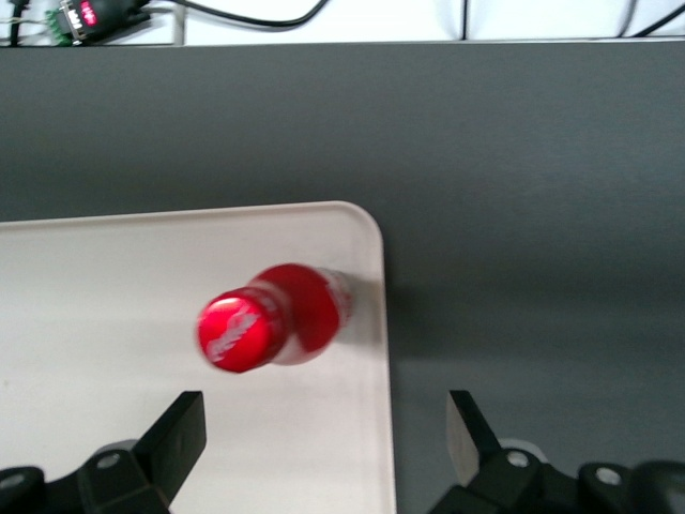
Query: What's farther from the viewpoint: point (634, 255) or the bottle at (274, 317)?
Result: I think point (634, 255).
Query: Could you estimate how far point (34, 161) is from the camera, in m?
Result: I'd say 0.339 metres.
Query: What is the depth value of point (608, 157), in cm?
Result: Close to 31.1 centimetres.
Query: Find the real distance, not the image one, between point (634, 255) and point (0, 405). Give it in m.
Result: Estimated: 0.505 metres.
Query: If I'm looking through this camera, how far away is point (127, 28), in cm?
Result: 34.6 centimetres.
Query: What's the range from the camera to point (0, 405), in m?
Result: 0.326 metres or so.
